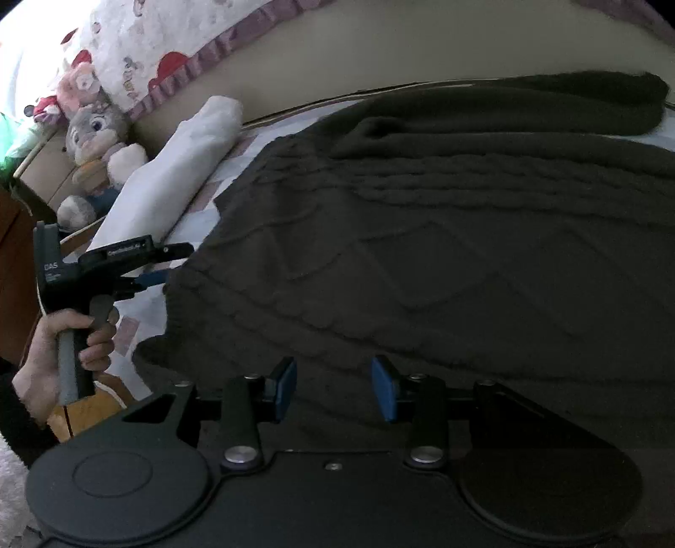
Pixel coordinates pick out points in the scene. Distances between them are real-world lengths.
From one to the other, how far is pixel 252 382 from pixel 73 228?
34.61 inches

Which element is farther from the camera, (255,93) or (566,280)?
(255,93)

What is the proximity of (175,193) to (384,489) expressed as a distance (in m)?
0.514

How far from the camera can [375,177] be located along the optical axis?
0.291m

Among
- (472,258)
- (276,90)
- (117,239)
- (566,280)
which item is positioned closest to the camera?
(566,280)

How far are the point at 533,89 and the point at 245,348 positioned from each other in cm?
44.1

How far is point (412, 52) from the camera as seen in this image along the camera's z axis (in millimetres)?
354

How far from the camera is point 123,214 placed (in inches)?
16.60

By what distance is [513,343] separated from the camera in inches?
6.49

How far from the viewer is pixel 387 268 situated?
0.233 metres

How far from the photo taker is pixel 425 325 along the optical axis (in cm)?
19.8

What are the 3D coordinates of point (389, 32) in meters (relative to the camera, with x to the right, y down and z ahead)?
(0.085, -0.383, 0.335)

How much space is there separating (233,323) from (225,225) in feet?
0.465

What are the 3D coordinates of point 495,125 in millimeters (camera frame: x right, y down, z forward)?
(173, -177, 262)

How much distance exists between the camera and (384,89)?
1.401 feet

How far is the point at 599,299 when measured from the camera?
0.146 m

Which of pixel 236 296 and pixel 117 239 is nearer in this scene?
pixel 236 296

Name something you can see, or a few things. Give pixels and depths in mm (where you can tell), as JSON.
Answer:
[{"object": "dark cable-knit sweater", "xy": [443, 261]}, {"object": "plush rabbit", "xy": [94, 143], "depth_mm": 592}]
